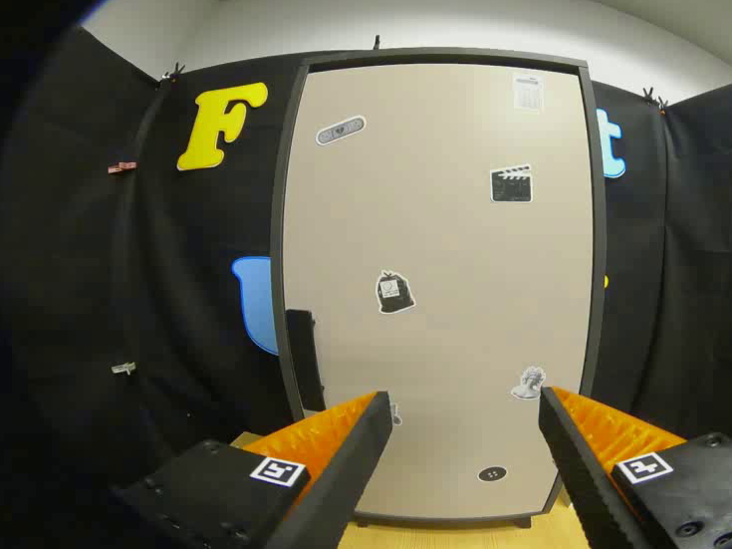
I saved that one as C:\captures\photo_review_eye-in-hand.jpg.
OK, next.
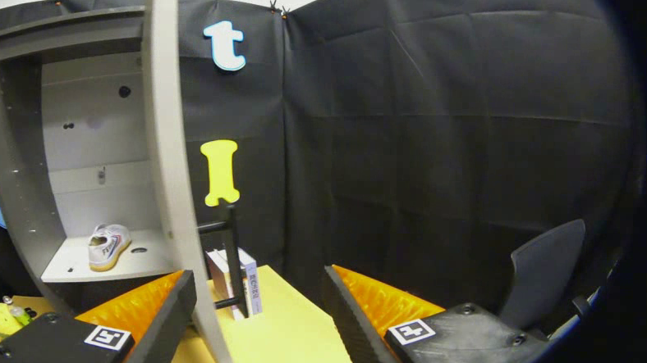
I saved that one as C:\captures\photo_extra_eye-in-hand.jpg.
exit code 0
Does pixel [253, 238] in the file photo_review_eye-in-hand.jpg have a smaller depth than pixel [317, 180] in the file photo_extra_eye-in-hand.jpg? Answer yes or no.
yes

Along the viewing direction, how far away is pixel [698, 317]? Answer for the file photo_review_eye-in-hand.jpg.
0.564 m

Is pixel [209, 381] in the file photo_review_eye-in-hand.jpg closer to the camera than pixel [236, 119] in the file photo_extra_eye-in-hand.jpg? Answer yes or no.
yes

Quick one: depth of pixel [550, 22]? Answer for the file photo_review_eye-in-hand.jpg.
0.704 m

